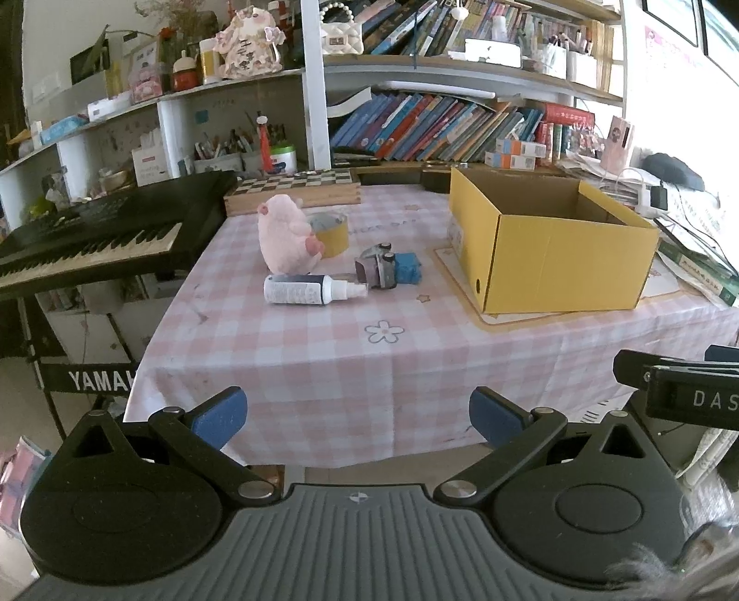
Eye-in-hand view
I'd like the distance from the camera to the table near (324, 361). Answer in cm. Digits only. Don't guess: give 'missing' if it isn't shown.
33.2
